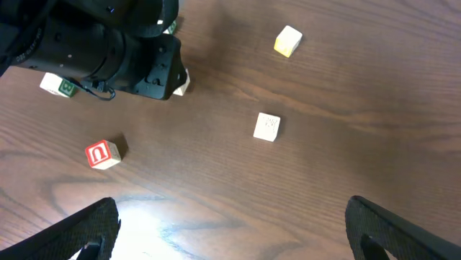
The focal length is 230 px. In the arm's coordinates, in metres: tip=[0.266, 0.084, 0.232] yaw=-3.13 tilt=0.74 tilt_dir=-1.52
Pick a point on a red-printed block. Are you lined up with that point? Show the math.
Red-printed block: pixel (103, 154)
Where the gripper would land if lowered straight down: (234, 206)
Offset right in the image ≈ -0.180 m
Offset up in the image ≈ 0.065 m
Image right, in the arm's axes = (cos(yaw), sin(yaw)) = (cos(-3.13), sin(-3.13)) = (-1.000, -0.012)
Image up, in the arm's axes = (-sin(yaw), cos(yaw)) = (0.012, -1.000)
Move = offset right × image right + offset up × image up = -0.180 × (-1.000, -0.012) + 0.065 × (0.012, -1.000) = (0.181, -0.063) m
Goal = tip + move = (0.266, 0.084) + (0.181, -0.063) = (0.447, 0.021) m
Distance to move = √(0.181² + (-0.063)²) = 0.192 m
Lined up (within 0.02 m)? 0.192 ≥ 0.02, so no
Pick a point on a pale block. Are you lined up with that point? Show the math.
Pale block: pixel (268, 123)
Where the gripper would land if lowered straight down: (234, 206)
Offset right in the image ≈ 0.046 m
Offset up in the image ≈ 0.110 m
Image right, in the arm's axes = (cos(yaw), sin(yaw)) = (cos(-3.13), sin(-3.13)) = (-1.000, -0.012)
Image up, in the arm's axes = (-sin(yaw), cos(yaw)) = (0.012, -1.000)
Move = offset right × image right + offset up × image up = 0.046 × (-1.000, -0.012) + 0.110 × (0.012, -1.000) = (-0.045, -0.111) m
Goal = tip + move = (0.266, 0.084) + (-0.045, -0.111) = (0.221, -0.027) m
Distance to move = √((-0.045)² + (-0.111)²) = 0.120 m
Lined up (within 0.02 m)? 0.120 ≥ 0.02, so no
